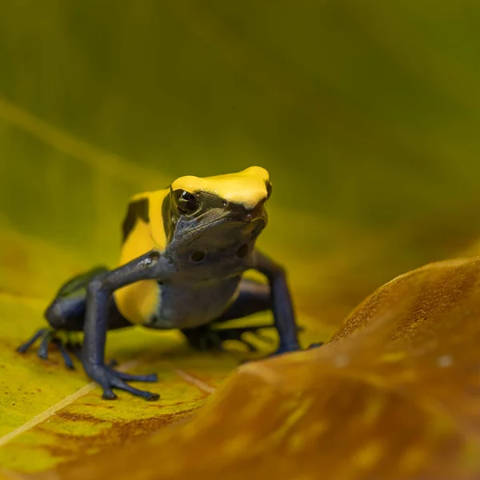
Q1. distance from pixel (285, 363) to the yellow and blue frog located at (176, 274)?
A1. About 41 mm

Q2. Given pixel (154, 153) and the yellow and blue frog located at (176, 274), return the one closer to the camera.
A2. The yellow and blue frog located at (176, 274)

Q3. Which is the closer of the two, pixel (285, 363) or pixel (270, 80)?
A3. Pixel (285, 363)

